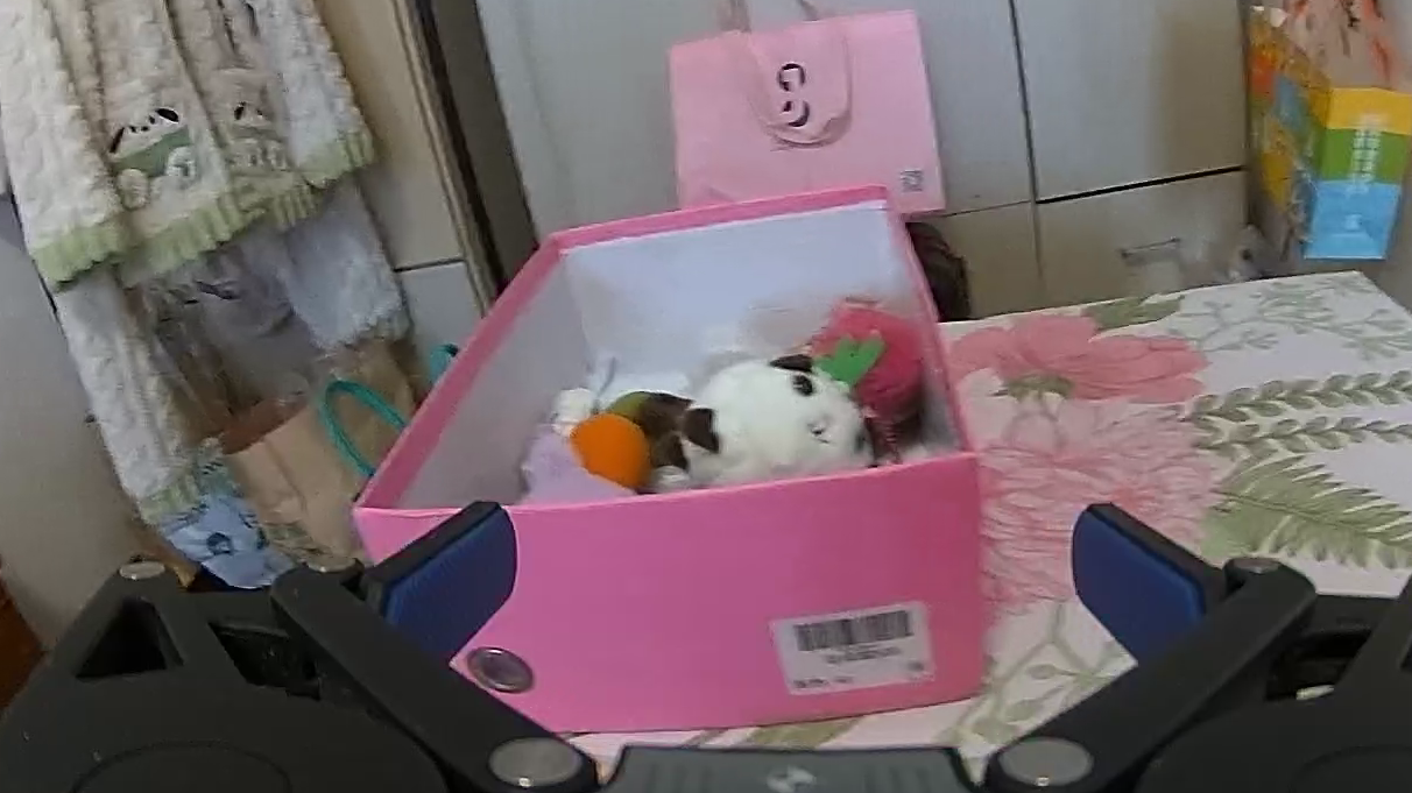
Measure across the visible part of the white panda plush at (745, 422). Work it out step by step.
Real size: about 7.4 cm
Edges: (678, 431), (857, 408)
Size in pixels = sqrt((857 - 678)^2 + (431 - 408)^2) = 180 px
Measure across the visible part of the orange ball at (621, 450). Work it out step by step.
Real size: about 4.0 cm
Edges: (572, 430), (650, 463)
Size in pixels = sqrt((650 - 572)^2 + (463 - 430)^2) = 85 px
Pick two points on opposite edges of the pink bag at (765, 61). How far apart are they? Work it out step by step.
Real size: about 31.7 cm
Edges: (670, 59), (924, 66)
Size in pixels = sqrt((924 - 670)^2 + (66 - 59)^2) = 254 px
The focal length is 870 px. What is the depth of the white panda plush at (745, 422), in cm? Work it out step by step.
Distance = focal length * real size / size in pixels = 870 * 7.4 / 180 = 35.8 cm
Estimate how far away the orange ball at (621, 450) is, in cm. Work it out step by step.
Distance = focal length * real size / size in pixels = 870 * 4.0 / 85 = 40.9 cm
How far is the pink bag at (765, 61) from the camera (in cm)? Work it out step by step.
Distance = focal length * real size / size in pixels = 870 * 31.7 / 254 = 108.6 cm
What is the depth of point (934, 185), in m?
1.012
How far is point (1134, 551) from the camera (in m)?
0.112
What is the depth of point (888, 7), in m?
1.093
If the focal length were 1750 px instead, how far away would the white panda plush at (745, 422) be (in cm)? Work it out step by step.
Distance = focal length * real size / size in pixels = 1750 * 7.4 / 180 = 71.9 cm
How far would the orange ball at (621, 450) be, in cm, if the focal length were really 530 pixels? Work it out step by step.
Distance = focal length * real size / size in pixels = 530 * 4.0 / 85 = 24.9 cm
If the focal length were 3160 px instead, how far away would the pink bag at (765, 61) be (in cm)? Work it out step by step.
Distance = focal length * real size / size in pixels = 3160 * 31.7 / 254 = 394.4 cm
